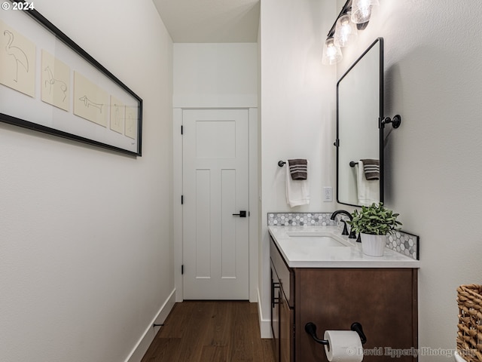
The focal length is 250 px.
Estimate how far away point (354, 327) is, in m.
1.082
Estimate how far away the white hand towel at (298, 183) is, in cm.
197.6
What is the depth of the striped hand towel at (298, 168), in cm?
193.2
